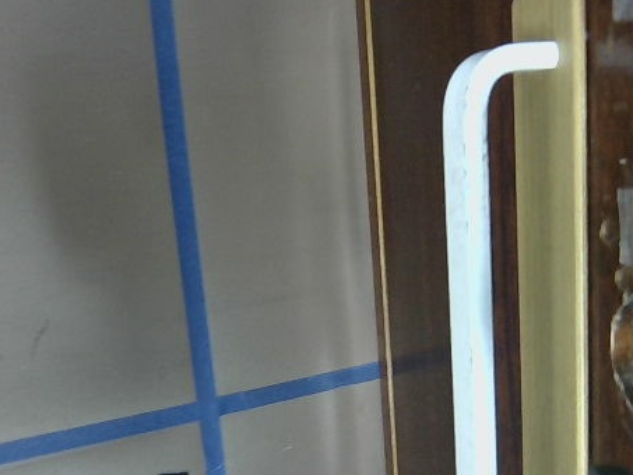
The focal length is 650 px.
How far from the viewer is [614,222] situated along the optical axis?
17.1 cm

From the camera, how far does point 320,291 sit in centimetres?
33.8

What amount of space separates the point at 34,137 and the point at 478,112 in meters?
0.20

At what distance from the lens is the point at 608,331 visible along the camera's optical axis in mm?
178

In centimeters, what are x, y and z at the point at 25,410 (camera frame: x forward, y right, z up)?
(29.5, -13.1, -7.8)

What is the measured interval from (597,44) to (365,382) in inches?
9.06

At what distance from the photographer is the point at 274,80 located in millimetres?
318

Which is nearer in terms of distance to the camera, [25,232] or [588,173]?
[588,173]

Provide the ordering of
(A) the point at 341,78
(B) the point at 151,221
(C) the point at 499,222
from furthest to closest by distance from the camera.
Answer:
(A) the point at 341,78, (B) the point at 151,221, (C) the point at 499,222

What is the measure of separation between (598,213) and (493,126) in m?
0.05

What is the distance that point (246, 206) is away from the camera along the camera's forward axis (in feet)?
1.05

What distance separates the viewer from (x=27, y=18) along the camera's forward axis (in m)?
0.28

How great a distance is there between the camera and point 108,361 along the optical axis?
0.30 metres

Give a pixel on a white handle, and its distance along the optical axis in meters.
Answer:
(478,319), 0.186 meters

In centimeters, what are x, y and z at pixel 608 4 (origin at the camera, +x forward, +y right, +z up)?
(16.5, 7.5, 5.9)

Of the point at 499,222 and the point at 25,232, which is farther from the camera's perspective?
the point at 25,232

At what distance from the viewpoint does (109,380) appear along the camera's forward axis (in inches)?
12.06

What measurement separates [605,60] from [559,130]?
0.02 metres
